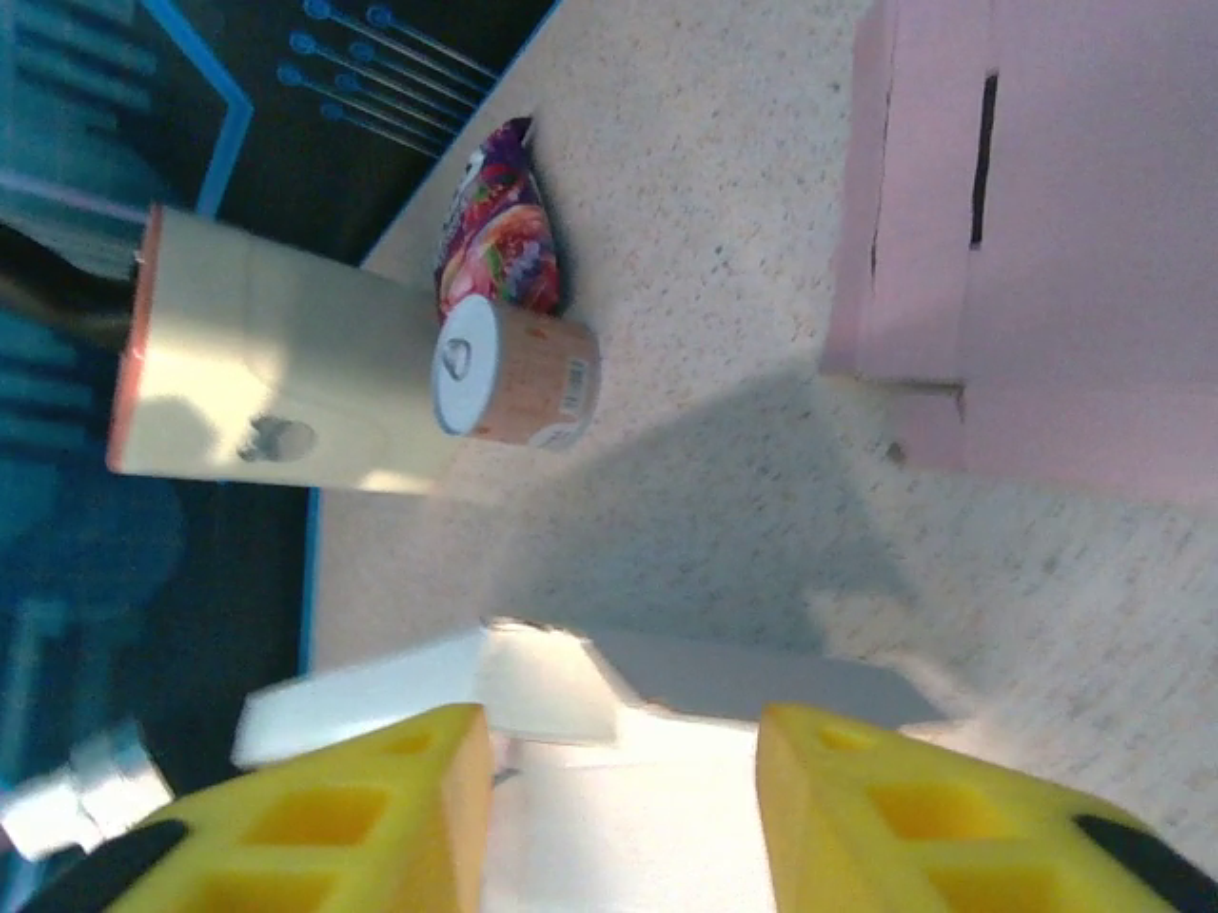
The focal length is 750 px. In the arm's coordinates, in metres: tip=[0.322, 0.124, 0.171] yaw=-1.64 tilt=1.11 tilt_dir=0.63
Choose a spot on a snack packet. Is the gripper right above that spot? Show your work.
Snack packet: at (497, 246)
Where the gripper would land: (1128, 708)
Error right in the picture ≈ -0.265 m
Error up in the picture ≈ 0.257 m
Picture right, in the arm's axes = (cos(yaw), sin(yaw)) = (cos(-1.64), sin(-1.64)) = (-0.069, -0.998)
Picture up, in the arm's axes = (-sin(yaw), cos(yaw)) = (0.998, -0.069)
Move = error right · picture right + error up · picture up = -0.265 · (-0.069, -0.998) + 0.257 · (0.998, -0.069) = (0.275, 0.247) m
Target = tip + move = (0.322, 0.124) + (0.275, 0.247) = (0.597, 0.371) m
Distance to move = √(0.275² + 0.247²) = 0.370 m
Lined up (within 0.02 m)? 0.370 ≥ 0.02, so no
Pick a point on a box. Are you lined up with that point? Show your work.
Box: at (623, 809)
Where the gripper would land: (1128, 708)
Error right in the picture ≈ -0.210 m
Error up in the picture ≈ -0.045 m
Picture right, in the arm's axes = (cos(yaw), sin(yaw)) = (cos(-1.64), sin(-1.64)) = (-0.069, -0.998)
Picture up, in the arm's axes = (-sin(yaw), cos(yaw)) = (0.998, -0.069)
Move = error right · picture right + error up · picture up = -0.210 · (-0.069, -0.998) + (-0.045) · (0.998, -0.069) = (-0.030, 0.213) m
Target = tip + move = (0.322, 0.124) + (-0.030, 0.213) = (0.292, 0.337) m
Distance to move = √((-0.030)² + 0.213²) = 0.215 m
Lined up (within 0.02 m)? 0.215 ≥ 0.02, so no
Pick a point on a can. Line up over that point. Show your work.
Can: at (514, 371)
Where the gripper would land: (1128, 708)
Error right in the picture ≈ -0.218 m
Error up in the picture ≈ 0.156 m
Picture right, in the arm's axes = (cos(yaw), sin(yaw)) = (cos(-1.64), sin(-1.64)) = (-0.069, -0.998)
Picture up, in the arm's axes = (-sin(yaw), cos(yaw)) = (0.998, -0.069)
Move = error right · picture right + error up · picture up = -0.218 · (-0.069, -0.998) + 0.156 · (0.998, -0.069) = (0.171, 0.207) m
Target = tip + move = (0.322, 0.124) + (0.171, 0.207) = (0.493, 0.331) m
Distance to move = √(0.171² + 0.207²) = 0.268 m
Lined up before moving (within 0.02 m)? 0.268 ≥ 0.02, so no
